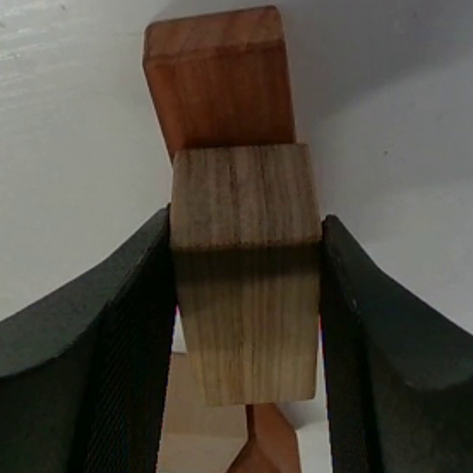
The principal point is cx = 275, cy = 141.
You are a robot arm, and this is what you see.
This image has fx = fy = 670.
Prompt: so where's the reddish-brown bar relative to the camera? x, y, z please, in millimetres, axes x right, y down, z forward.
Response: -11, -13, 139

